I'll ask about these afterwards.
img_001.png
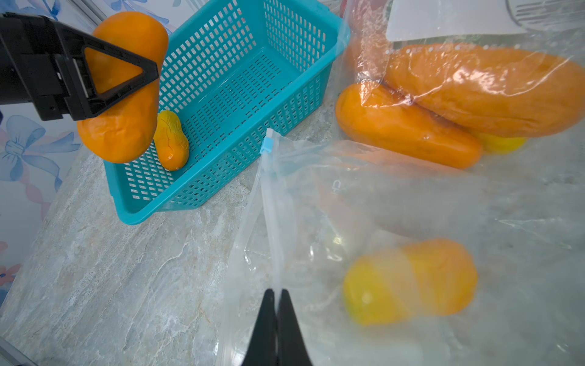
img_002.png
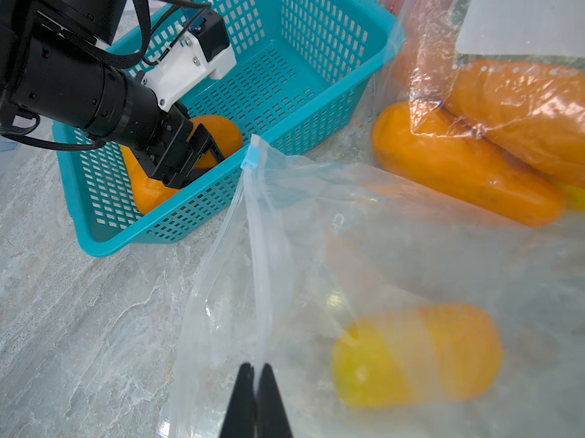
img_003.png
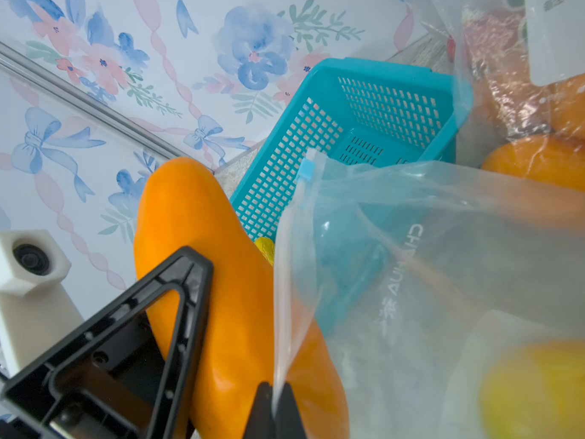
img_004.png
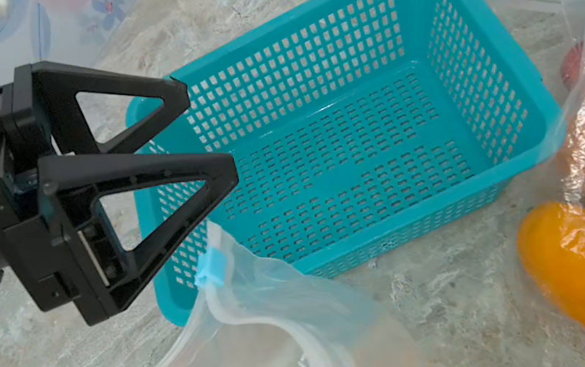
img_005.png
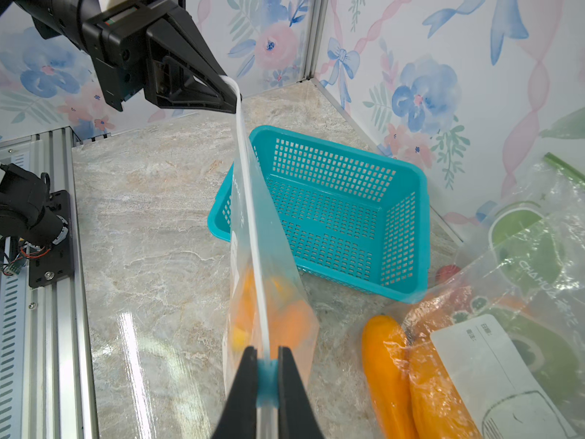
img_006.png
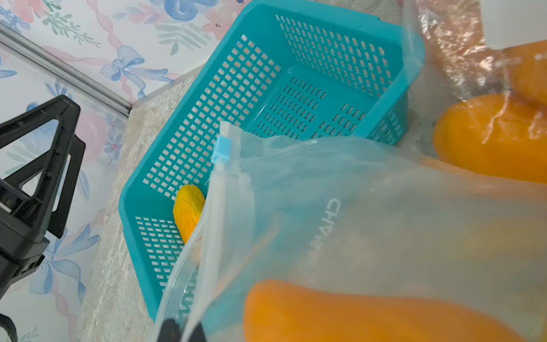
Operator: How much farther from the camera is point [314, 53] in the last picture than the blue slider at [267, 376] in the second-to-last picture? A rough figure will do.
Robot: 14 inches
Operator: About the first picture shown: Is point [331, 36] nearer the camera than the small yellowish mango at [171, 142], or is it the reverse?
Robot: point [331, 36]
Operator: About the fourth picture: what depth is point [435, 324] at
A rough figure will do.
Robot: 17 inches
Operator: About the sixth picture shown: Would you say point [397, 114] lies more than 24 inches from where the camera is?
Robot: no
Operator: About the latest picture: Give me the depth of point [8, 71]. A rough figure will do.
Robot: 24 inches
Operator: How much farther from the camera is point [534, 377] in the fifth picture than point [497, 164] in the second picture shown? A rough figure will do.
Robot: 2 inches
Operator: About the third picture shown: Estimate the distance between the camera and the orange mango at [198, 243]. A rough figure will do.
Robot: 5 inches
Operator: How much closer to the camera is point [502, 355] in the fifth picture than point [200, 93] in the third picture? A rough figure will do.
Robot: 13 inches
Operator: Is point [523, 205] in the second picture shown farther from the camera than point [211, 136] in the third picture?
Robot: no
